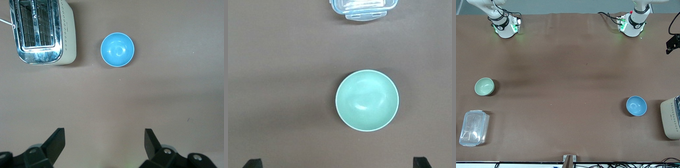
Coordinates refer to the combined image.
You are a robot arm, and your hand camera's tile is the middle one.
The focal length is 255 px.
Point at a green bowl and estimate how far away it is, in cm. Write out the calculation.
Pixel: (366, 100)
Edges: (345, 78), (389, 122)
Size in the image = sqrt((389 - 345)**2 + (122 - 78)**2) = 62 px
True size ~ 13.8 cm
Depth = focal length * true size / size in the image = 255 * 13.8 / 62 = 56.8 cm
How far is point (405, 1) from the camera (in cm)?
56.1
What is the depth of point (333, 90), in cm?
58.2
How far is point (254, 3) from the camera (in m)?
0.556
